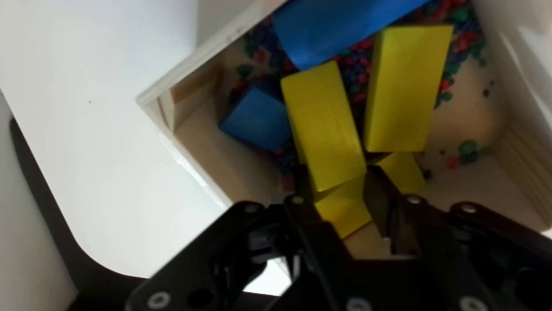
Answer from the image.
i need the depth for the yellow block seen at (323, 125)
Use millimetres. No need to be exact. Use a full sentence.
From the viewpoint of this photo, the yellow block seen at (323, 125) is 158 millimeters away.
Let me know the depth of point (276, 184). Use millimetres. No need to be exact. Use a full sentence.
Point (276, 184) appears at a camera distance of 195 millimeters.
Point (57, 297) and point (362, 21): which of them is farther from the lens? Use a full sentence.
Out of point (57, 297) and point (362, 21), the one further from the camera is point (57, 297).
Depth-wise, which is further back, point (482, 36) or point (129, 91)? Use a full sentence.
Of point (482, 36) and point (129, 91), the more remote from the camera is point (129, 91).
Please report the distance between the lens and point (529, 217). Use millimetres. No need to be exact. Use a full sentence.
In camera coordinates, point (529, 217) has a depth of 130 millimeters.
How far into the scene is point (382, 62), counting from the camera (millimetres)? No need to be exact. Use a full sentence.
In this image, the depth of point (382, 62) is roughly 150 millimeters.
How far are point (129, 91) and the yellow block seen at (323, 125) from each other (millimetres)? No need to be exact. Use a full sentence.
Between point (129, 91) and the yellow block seen at (323, 125), the distance is 126 millimeters.
